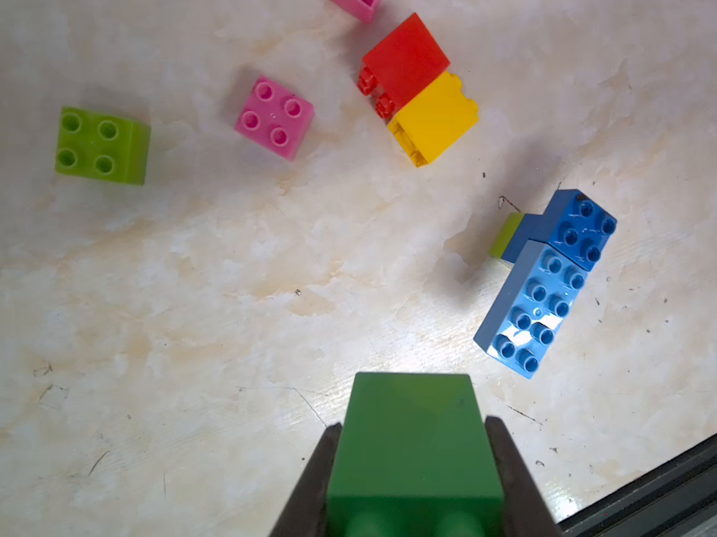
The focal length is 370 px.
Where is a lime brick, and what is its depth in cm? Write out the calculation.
Location: (102, 145)
Endpoints: (97, 179), (108, 114)
Apparent size = √((108 − 97)² + (179 − 114)²) = 66 px
Actual size ≈ 3.0 cm
Distance from the camera = focal length × actual size / apparent size = 370 × 3.0 / 66 = 16.8 cm
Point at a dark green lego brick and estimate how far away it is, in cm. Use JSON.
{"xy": [413, 464], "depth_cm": 7.3}
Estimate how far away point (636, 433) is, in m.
0.290
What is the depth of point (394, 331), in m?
0.243
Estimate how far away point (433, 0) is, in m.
0.228
